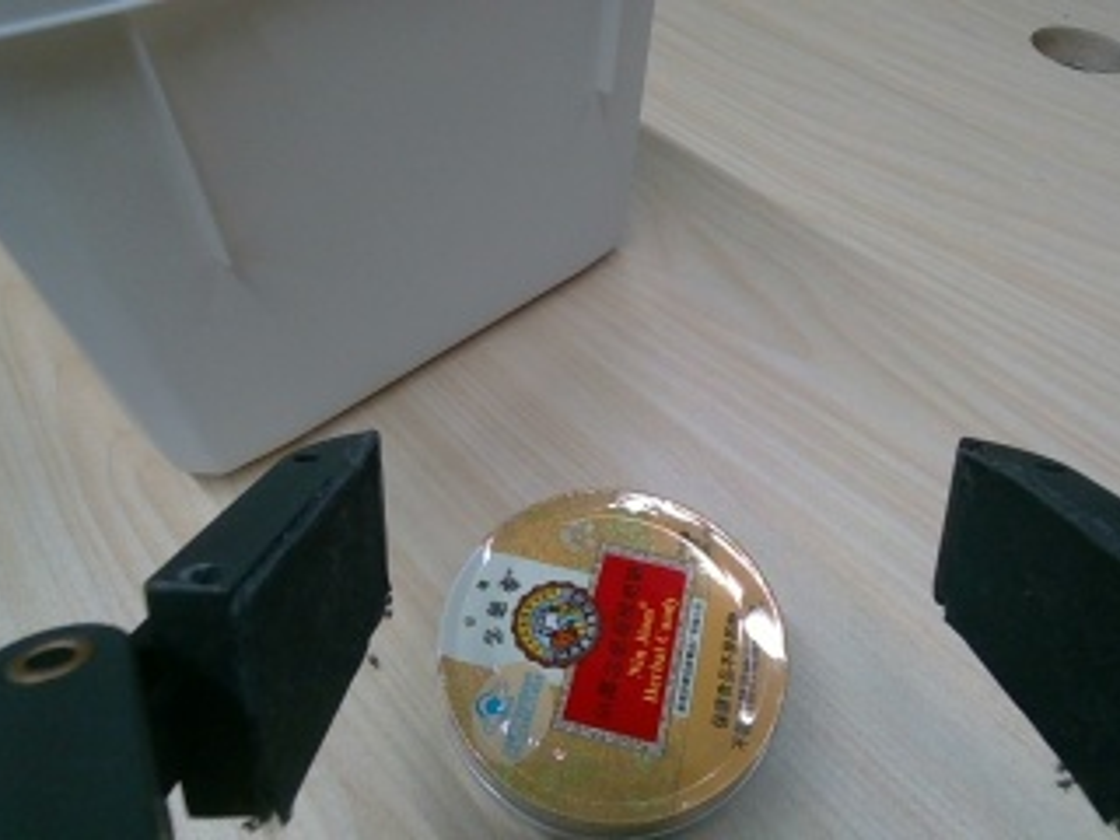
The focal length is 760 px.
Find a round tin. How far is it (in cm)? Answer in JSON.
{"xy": [610, 635], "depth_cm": 15.2}
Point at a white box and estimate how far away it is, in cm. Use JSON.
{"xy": [285, 183], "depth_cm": 16.5}
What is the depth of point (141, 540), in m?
0.189
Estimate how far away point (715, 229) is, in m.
0.276
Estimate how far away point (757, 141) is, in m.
0.313
